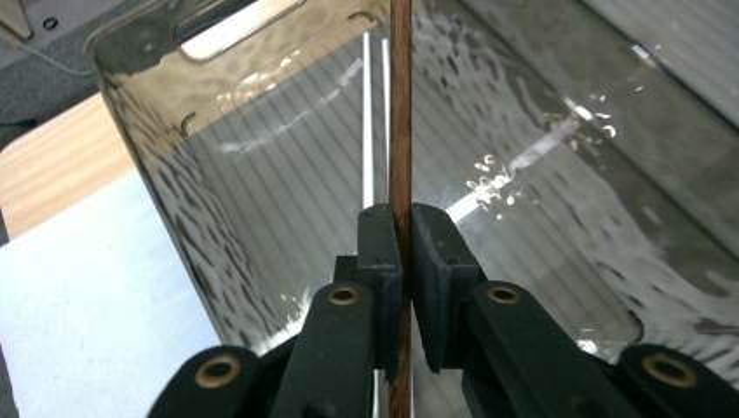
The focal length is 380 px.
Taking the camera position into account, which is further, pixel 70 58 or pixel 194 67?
pixel 70 58

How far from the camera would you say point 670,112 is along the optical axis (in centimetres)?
14.7

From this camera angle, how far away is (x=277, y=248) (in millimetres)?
212

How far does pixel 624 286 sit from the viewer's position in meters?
0.182

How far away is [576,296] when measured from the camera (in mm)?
188

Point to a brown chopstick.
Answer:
(398, 114)

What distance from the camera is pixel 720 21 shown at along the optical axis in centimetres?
22.8

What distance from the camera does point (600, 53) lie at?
0.523ft

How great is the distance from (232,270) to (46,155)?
0.665 feet

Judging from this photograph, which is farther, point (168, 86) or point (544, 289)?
point (168, 86)

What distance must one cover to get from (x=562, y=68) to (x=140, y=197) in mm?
249

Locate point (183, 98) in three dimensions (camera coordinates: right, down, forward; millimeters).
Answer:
(-119, -71, 241)

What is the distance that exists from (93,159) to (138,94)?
82 mm

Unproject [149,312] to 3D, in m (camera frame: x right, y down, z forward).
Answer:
(-0.123, 0.058, 0.209)

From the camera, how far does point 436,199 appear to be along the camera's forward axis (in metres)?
0.211

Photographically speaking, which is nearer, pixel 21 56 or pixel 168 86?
pixel 168 86

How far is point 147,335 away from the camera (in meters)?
0.205

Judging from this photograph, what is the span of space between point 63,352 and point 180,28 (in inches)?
7.51
